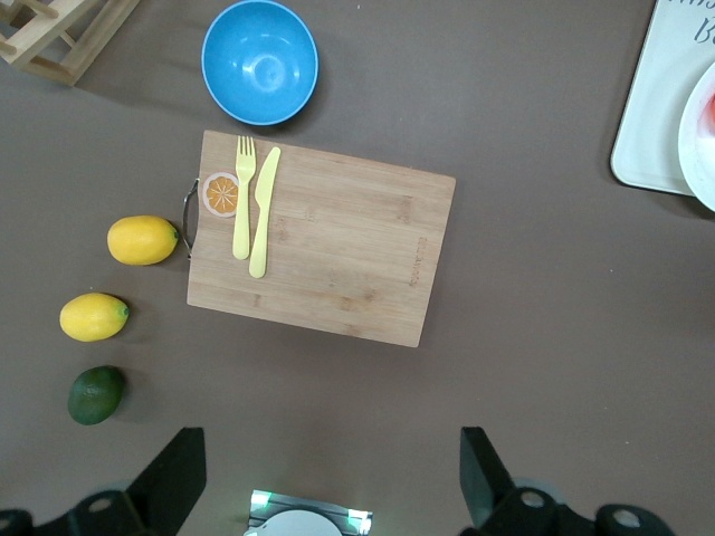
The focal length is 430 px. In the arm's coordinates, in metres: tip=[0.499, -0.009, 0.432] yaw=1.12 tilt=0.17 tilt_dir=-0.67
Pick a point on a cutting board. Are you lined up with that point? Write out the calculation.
Cutting board: pixel (355, 226)
Spot straight below the gripper: (365, 239)
Gap right in the image ≈ -0.012 m
Gap up in the image ≈ 0.016 m
Image right, in the arm's axes = (cos(yaw), sin(yaw)) = (cos(1.12), sin(1.12)) = (0.436, 0.900)
Image up, in the arm's axes = (-sin(yaw), cos(yaw)) = (-0.900, 0.436)
Move = gap right × image right + gap up × image up = -0.012 × (0.436, 0.900) + 0.016 × (-0.900, 0.436) = (-0.020, -0.004) m
Goal = tip + move = (0.499, -0.009) + (-0.020, -0.004) = (0.479, -0.013) m
Distance to move = √((-0.020)² + (-0.004)²) = 0.02040 m
Lined up (within 0.02 m)? 0.02040 ≥ 0.02, so no
